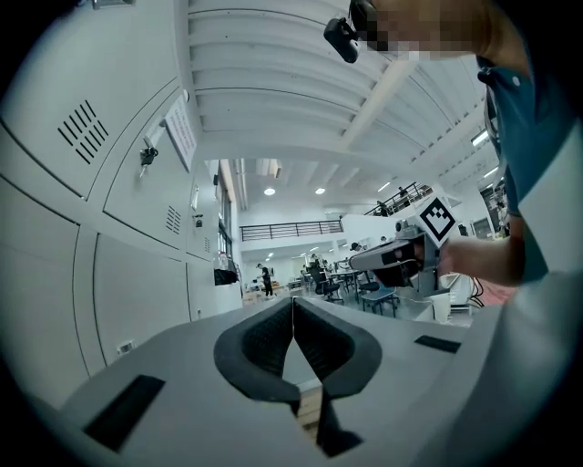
From where the camera sits, does the point at (224,185) lie nearer than the point at (253,116)? no
Estimate the distance from the camera to the point at (326,296). Measure in m. No need to be exact. about 3.6 meters
What's the z-distance of the point at (302,226) from the camera (m)? No need to be exact. about 5.4 meters
From the viewpoint of this shot, is the point at (320,122) under 0.6 meters away? no
The point at (330,250) and the point at (367,134): which of them is farther from the lens? the point at (330,250)
Using depth, how far is the point at (320,122) from the point at (253,116) (m)? No need to be exact. about 0.8 meters
